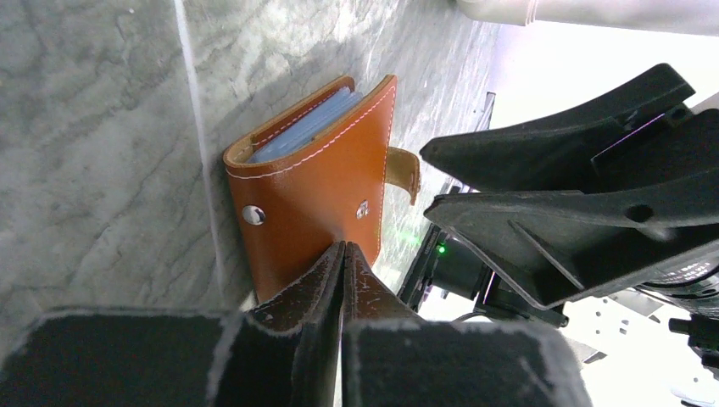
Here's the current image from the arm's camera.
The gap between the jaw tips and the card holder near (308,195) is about 4.3 cm.
